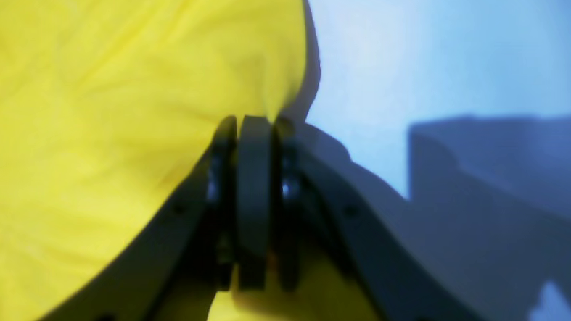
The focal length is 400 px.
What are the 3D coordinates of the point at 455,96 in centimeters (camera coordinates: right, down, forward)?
(5.7, -2.2, 14.0)

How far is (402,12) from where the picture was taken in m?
0.142

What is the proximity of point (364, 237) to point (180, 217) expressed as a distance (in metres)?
0.037

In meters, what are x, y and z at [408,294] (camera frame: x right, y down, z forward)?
(0.019, 0.021, 0.063)

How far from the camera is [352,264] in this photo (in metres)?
0.070

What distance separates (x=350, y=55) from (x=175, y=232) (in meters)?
0.099

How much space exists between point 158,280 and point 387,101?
10.8cm

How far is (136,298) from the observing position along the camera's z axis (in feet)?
0.197

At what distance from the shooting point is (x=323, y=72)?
15.0cm

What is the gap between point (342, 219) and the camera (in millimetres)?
80

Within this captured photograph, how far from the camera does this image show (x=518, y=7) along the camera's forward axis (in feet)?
0.435

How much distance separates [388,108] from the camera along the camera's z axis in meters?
0.146

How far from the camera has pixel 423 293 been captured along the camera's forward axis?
6.4cm
